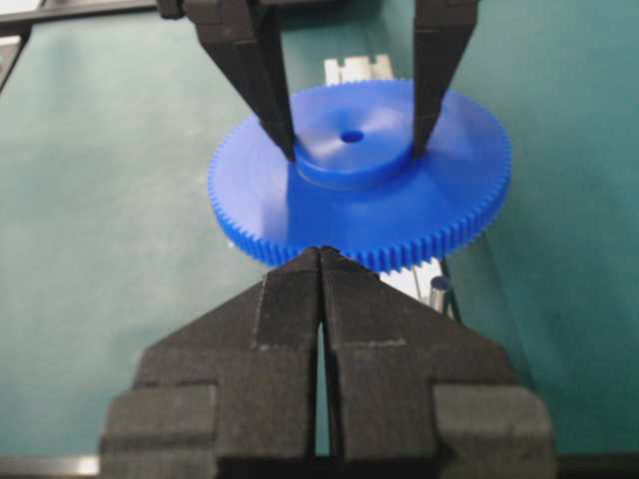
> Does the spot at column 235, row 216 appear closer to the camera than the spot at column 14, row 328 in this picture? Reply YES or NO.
YES
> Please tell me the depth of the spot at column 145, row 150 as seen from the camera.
About 60.3 centimetres from the camera.
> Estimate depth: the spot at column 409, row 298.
It's roughly 11.5 centimetres from the lens.
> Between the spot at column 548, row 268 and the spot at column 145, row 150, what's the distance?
About 36.9 centimetres, straight-line.
